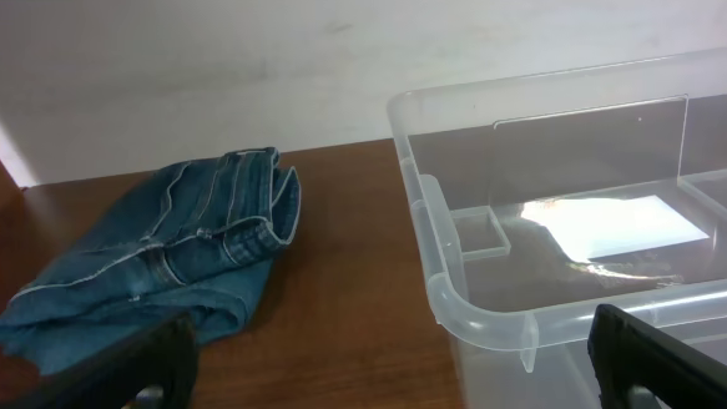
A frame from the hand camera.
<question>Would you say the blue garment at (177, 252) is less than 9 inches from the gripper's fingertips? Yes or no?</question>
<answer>No.</answer>
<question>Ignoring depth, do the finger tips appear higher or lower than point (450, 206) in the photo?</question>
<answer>Lower.</answer>
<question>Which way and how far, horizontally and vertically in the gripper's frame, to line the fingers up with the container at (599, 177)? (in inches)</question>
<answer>Right: 8.3 inches; down: 4.2 inches.</answer>
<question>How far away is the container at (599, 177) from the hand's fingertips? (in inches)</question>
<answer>15.4 inches.</answer>
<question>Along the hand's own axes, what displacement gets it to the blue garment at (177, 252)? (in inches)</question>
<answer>Left: 6.7 inches; down: 4.5 inches; forward: 7.4 inches.</answer>
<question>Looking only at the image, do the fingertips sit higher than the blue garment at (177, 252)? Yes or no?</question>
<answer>No.</answer>
